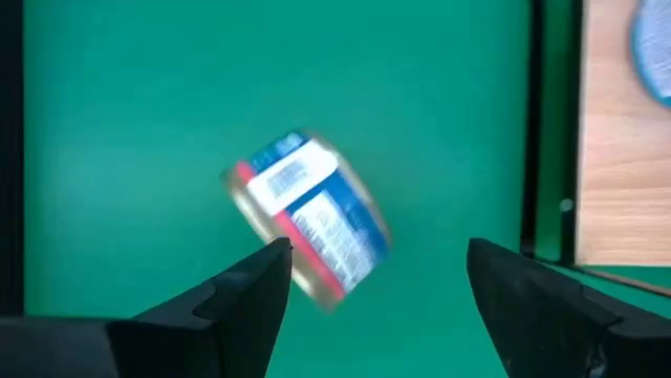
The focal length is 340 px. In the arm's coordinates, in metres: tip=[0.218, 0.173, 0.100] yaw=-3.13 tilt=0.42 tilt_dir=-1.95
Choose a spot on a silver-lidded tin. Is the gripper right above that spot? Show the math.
Silver-lidded tin: at (297, 188)
Where the gripper would land: (356, 243)
Error right in the image: about -0.022 m
Error up in the image: about 0.020 m
Image right, in the arm's axes = (cos(yaw), sin(yaw)) = (cos(-3.13), sin(-3.13)) = (-1.000, -0.012)
Image up, in the arm's axes = (-sin(yaw), cos(yaw)) = (0.012, -1.000)
Move = error right * image right + error up * image up = -0.022 * (-1.000, -0.012) + 0.020 * (0.012, -1.000) = (0.022, -0.020) m
Target = tip + move = (0.218, 0.173) + (0.022, -0.020) = (0.240, 0.153) m
Distance to move = sqrt(0.022^2 + (-0.020)^2) = 0.030 m
Lined up (within 0.02 m)? 0.030 >= 0.02, so no
